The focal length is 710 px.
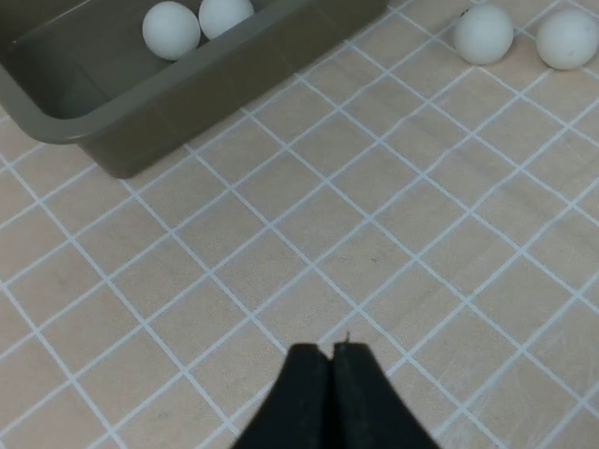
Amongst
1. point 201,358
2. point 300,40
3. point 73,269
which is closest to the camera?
point 201,358

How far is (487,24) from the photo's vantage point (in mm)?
473

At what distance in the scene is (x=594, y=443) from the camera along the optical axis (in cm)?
35.9

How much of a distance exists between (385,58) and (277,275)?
0.189m

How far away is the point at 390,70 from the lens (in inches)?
19.88

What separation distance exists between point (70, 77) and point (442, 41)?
0.884 ft

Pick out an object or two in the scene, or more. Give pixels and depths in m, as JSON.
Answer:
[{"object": "box", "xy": [64, 132], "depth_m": 0.375}]

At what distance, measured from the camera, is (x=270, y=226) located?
0.443 meters

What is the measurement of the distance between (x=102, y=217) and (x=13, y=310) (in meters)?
0.076

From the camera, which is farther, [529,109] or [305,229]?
[529,109]

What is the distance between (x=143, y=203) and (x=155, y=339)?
0.314 feet

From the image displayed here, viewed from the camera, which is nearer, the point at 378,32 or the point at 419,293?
the point at 419,293

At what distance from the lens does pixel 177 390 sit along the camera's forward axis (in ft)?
1.280

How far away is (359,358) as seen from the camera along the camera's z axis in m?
0.108

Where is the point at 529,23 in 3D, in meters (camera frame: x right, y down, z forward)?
(0.168, -0.147, 0.521)

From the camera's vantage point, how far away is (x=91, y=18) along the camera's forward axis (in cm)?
55.2

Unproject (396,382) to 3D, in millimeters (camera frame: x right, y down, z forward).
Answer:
(52, 85, 384)

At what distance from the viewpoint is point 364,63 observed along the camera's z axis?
0.511 m
